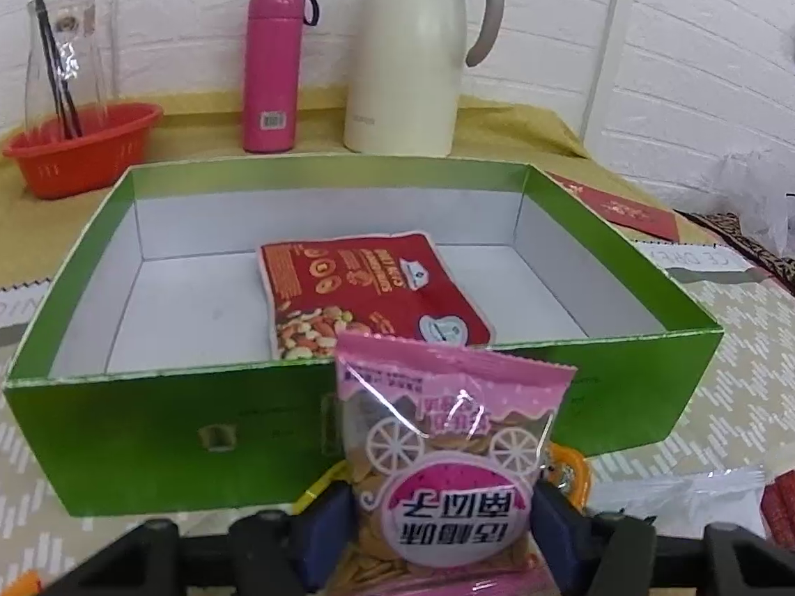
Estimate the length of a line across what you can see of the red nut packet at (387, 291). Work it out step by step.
True span ≈ 10.9 cm
Opposite edges: (270, 302), (456, 286)
Apparent span = √((456 − 270)² + (302 − 286)²) = 187 px
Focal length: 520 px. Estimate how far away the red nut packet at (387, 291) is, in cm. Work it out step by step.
Distance = focal length × true span / apparent span = 520 × 10.9 / 187 = 30.3 cm
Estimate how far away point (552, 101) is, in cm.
69.5
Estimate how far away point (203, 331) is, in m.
0.260
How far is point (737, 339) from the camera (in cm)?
34.7
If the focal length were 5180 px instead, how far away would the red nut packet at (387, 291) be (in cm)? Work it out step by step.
Distance = focal length × true span / apparent span = 5180 × 10.9 / 187 = 301.9 cm
